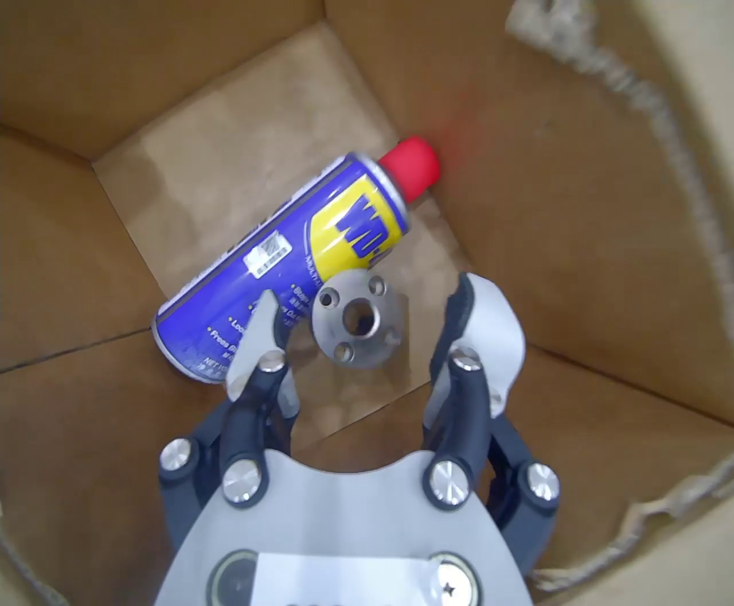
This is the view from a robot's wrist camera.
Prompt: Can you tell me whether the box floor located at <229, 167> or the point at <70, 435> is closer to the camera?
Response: The point at <70, 435>.

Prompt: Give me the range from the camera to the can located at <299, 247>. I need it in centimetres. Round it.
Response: Roughly 15 centimetres.

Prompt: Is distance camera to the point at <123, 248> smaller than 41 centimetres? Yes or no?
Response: Yes.

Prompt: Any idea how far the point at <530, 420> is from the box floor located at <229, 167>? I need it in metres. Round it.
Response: Roughly 0.26 metres.

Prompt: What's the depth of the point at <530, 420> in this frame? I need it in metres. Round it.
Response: Roughly 0.13 metres.

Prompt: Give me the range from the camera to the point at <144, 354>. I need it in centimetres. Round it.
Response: Roughly 17 centimetres.

